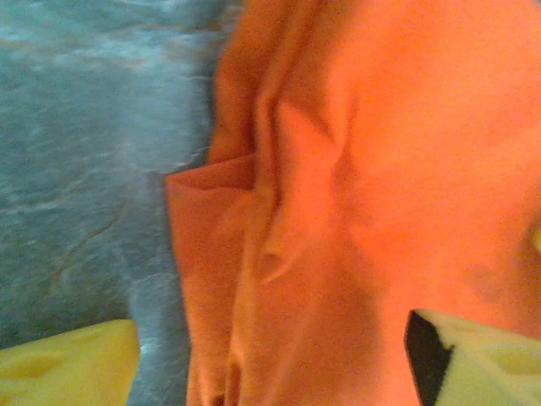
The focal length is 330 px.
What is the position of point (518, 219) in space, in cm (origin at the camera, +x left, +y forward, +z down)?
(-12.9, 16.8, 0.8)

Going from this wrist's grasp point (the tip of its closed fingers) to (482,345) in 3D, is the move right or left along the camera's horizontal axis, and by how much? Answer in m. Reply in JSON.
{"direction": "right", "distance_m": 0.044}

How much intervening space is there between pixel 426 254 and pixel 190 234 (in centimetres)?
10.7

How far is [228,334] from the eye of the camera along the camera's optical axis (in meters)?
0.11

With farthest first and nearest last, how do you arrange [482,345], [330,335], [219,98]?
[330,335] → [219,98] → [482,345]

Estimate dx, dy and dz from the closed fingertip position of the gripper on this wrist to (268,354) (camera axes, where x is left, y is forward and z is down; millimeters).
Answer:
(1, 14, 14)

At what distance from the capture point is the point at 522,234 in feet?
0.56

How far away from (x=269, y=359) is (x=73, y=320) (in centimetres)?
6.0

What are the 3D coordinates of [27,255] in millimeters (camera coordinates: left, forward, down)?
(58, 80, 13)

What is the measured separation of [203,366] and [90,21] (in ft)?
0.34

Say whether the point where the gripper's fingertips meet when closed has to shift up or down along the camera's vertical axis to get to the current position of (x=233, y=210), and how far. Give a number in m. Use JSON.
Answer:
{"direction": "up", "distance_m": 0.033}

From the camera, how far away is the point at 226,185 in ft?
0.32

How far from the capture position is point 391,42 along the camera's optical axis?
0.349ft

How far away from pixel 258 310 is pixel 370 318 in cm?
5.1

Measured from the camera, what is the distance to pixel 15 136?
0.07 meters

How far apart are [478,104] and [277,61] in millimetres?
95

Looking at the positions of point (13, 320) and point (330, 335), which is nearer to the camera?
point (13, 320)

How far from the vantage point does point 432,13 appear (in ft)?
0.37

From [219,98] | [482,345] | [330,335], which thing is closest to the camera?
[482,345]

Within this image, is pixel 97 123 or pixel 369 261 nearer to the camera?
pixel 97 123

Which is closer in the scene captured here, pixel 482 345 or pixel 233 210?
pixel 482 345

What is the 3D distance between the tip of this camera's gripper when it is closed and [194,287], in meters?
0.03

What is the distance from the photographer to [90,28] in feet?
0.25

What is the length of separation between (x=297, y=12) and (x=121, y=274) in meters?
0.09

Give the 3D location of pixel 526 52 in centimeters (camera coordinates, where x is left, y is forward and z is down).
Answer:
(-10.7, 13.6, -6.3)

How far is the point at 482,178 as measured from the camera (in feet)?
0.50

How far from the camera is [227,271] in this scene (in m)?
0.10
